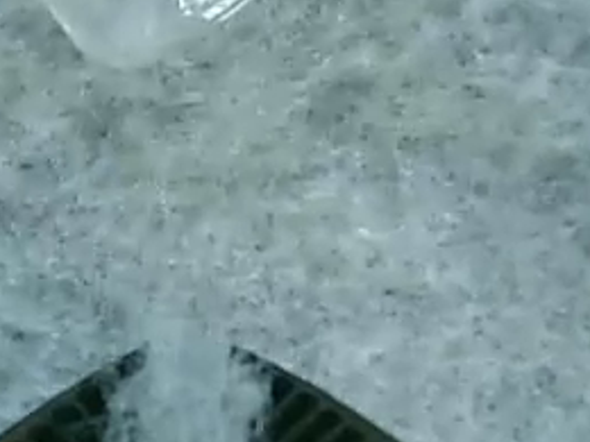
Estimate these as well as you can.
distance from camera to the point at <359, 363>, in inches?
5.4

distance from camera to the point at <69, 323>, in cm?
13.9

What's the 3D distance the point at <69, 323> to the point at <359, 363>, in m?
0.040

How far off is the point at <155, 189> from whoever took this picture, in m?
0.140

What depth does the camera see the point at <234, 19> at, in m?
0.141

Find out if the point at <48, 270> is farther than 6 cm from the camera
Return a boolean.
True

